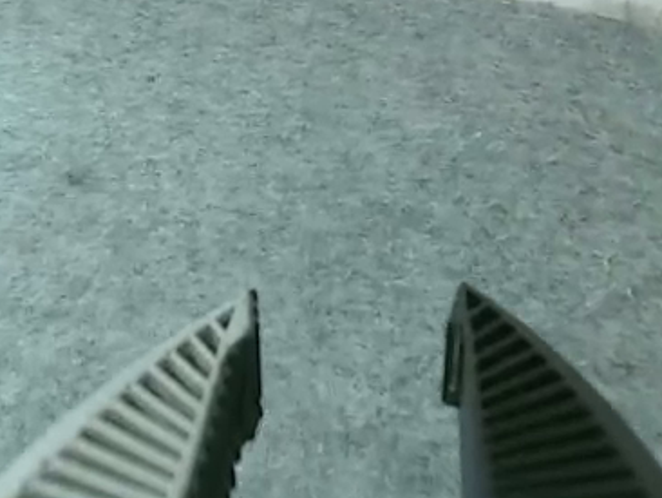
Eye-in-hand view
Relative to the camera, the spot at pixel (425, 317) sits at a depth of 28cm.
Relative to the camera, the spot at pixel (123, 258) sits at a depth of 28cm.
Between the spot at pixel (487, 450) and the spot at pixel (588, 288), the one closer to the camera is the spot at pixel (487, 450).
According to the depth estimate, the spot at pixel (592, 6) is 41cm from the camera.
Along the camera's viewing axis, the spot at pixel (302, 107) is 34cm out.
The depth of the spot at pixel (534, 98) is 36cm.
